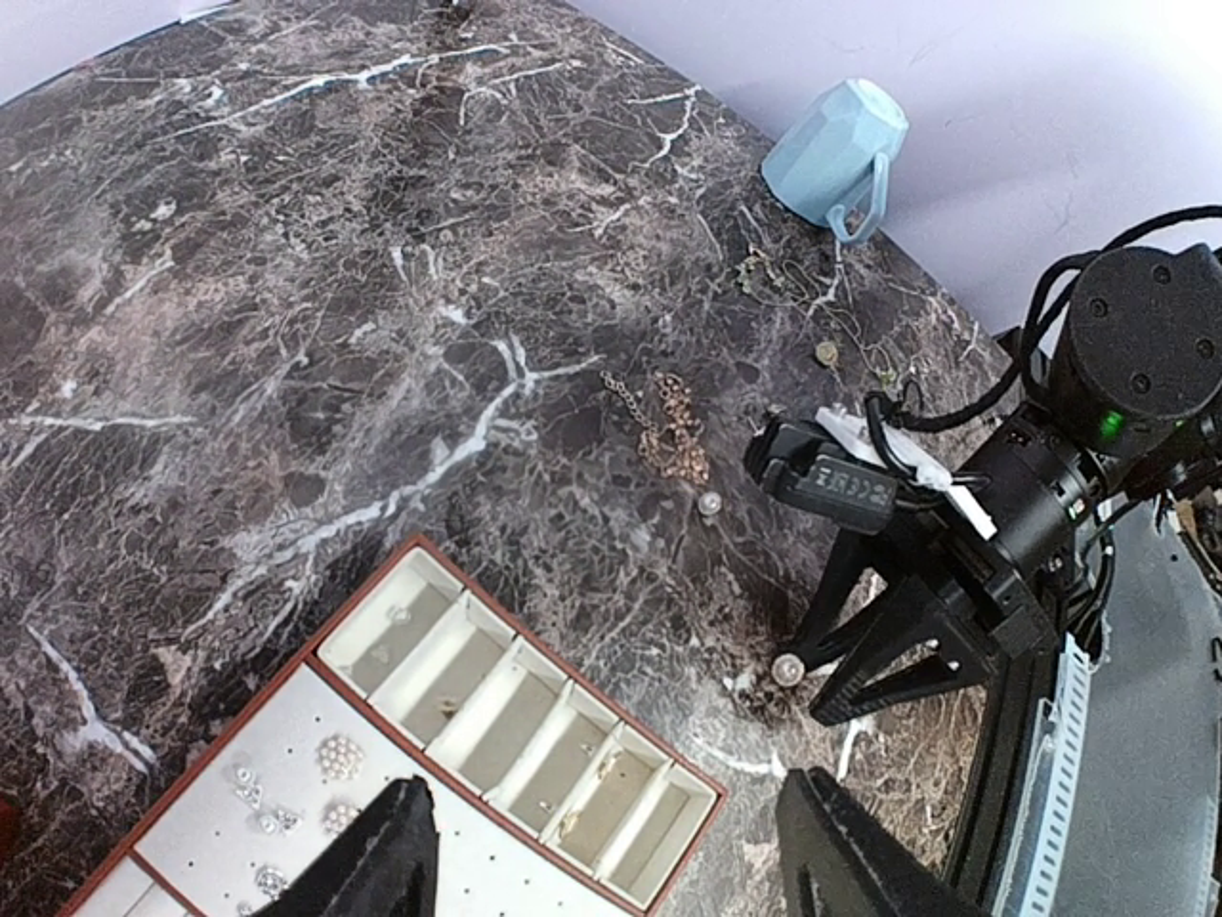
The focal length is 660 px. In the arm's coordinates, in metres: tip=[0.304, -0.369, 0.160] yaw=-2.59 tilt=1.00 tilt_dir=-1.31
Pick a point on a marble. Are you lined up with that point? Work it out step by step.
Marble: pixel (333, 253)
Spot straight below the gripper: (444, 801)
Error right in the picture ≈ -0.081 m
Error up in the picture ≈ 0.237 m
Picture right, in the arm's axes = (cos(yaw), sin(yaw)) = (cos(-2.59), sin(-2.59)) = (-0.852, -0.524)
Picture up, in the arm's axes = (-sin(yaw), cos(yaw)) = (0.524, -0.852)
Move = error right × picture right + error up × picture up = -0.081 × (-0.852, -0.524) + 0.237 × (0.524, -0.852) = (0.193, -0.159) m
New position = tip + move = (0.304, -0.369) + (0.193, -0.159) = (0.497, -0.528) m
Distance to move = √(0.193² + (-0.159)²) = 0.250 m
Lined up (within 0.02 m)? 0.250 ≥ 0.02, so no
